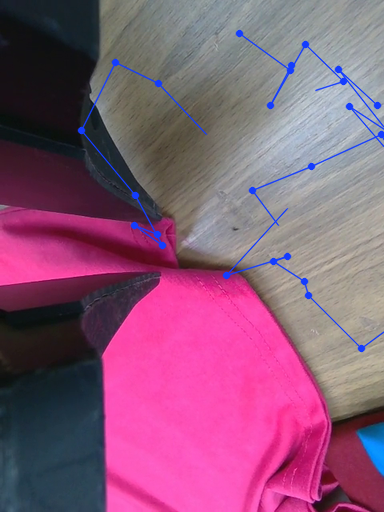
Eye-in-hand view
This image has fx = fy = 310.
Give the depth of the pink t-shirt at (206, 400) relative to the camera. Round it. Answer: around 21 centimeters
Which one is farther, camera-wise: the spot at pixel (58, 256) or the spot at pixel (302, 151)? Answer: the spot at pixel (58, 256)
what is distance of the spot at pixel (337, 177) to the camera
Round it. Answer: around 14 centimeters
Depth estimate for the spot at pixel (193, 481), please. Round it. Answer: around 26 centimeters
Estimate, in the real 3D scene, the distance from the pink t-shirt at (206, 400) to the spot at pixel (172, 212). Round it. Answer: around 13 centimeters
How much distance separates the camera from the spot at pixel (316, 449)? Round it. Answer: around 19 centimeters
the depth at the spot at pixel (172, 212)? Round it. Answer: around 16 centimeters
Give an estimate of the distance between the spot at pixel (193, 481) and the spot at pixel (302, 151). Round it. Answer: around 27 centimeters
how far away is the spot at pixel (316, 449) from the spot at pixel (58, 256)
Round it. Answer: around 19 centimeters
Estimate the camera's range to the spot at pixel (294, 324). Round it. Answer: around 17 centimeters
